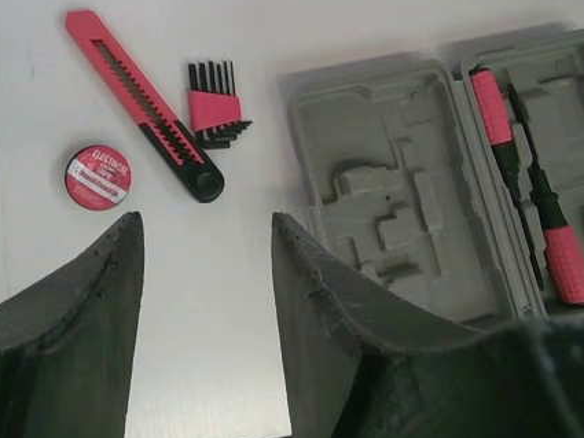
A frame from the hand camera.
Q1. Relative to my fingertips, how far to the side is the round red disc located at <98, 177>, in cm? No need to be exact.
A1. 7 cm to the left

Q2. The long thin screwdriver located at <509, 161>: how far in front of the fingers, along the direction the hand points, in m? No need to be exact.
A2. Roughly 0.16 m

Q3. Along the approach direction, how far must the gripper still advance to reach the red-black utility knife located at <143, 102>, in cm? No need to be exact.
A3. Roughly 18 cm

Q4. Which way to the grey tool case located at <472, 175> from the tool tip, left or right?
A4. Right

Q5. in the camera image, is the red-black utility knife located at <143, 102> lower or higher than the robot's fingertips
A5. Higher

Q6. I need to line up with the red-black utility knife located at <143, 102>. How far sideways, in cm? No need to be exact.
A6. 4 cm to the left

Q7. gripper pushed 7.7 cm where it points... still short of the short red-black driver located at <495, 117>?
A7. Yes

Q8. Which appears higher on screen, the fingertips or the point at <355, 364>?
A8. The fingertips

